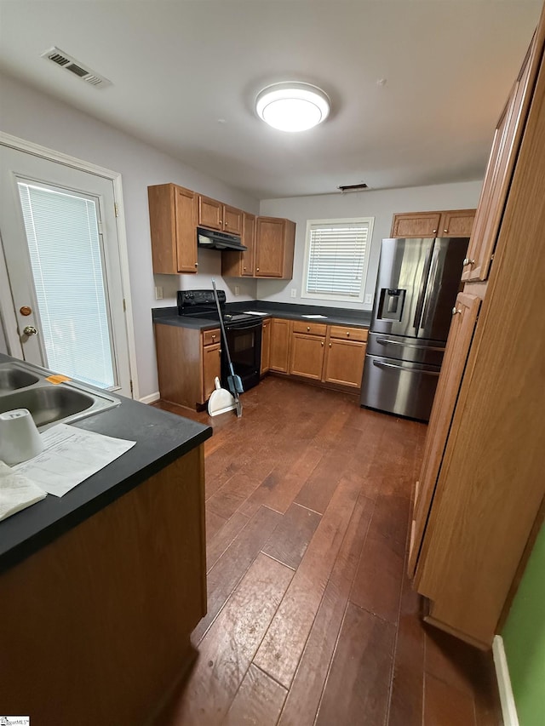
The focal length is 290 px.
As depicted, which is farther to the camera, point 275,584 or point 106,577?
point 275,584

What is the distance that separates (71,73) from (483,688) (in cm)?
347

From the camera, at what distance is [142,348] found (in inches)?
115

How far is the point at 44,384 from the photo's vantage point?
120cm

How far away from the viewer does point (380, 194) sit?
3.50 m

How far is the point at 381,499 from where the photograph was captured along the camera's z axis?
1.89m

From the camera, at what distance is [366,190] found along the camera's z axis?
3.51 m

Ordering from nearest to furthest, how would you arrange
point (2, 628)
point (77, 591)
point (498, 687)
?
point (2, 628) → point (77, 591) → point (498, 687)

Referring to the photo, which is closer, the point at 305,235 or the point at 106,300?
the point at 106,300

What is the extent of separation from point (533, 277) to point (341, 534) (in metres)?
1.48

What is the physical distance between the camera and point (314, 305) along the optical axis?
416 centimetres

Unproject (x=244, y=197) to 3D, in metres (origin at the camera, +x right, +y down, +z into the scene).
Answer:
(-0.38, -2.27, 3.97)

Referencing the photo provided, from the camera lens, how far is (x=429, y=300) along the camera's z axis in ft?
8.68

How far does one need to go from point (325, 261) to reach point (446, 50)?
255cm

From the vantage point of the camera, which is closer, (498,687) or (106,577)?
(106,577)

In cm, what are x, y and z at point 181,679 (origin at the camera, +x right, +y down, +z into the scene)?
(-32, 110, 101)

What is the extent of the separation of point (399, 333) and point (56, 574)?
9.59ft

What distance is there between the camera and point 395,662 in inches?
42.6

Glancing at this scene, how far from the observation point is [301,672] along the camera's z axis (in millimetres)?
1039

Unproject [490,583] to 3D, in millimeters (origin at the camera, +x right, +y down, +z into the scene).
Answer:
(792, 800, 1054)

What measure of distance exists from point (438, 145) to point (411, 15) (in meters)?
1.33

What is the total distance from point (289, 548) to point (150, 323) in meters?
2.39

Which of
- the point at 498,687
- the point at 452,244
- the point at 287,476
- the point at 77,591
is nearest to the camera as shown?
the point at 77,591
